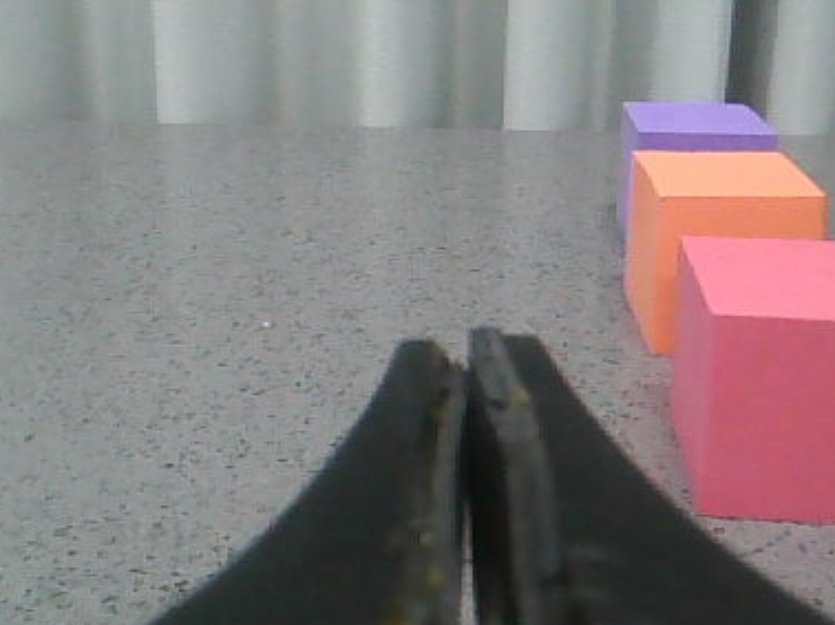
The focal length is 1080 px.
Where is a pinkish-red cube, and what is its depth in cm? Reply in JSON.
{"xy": [807, 356], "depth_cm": 28.3}
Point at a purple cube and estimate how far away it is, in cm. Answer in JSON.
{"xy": [654, 124], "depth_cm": 48.6}
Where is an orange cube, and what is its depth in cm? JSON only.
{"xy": [754, 191], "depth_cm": 38.1}
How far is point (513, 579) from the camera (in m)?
0.088
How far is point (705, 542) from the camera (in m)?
0.078
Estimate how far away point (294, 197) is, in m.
0.568
